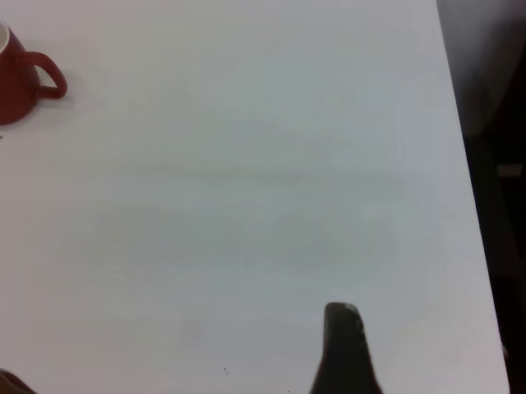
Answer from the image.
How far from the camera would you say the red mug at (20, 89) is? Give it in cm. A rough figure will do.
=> 53
